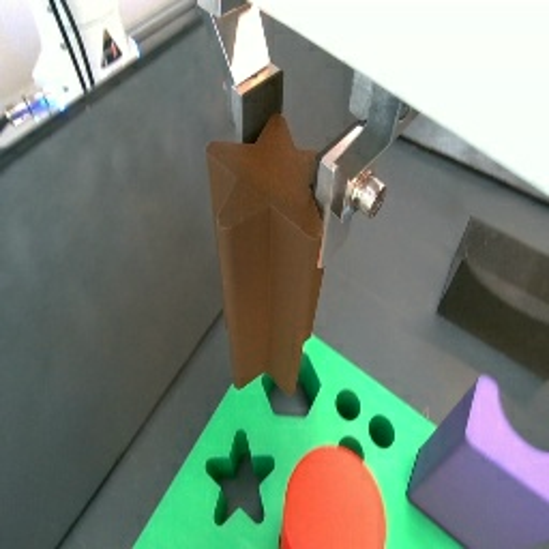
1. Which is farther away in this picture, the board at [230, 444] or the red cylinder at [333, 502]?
the board
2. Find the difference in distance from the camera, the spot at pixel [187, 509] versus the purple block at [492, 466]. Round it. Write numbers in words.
eight centimetres
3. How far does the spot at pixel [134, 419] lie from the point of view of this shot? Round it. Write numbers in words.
thirty-three centimetres
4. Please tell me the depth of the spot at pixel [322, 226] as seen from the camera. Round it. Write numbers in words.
twelve centimetres
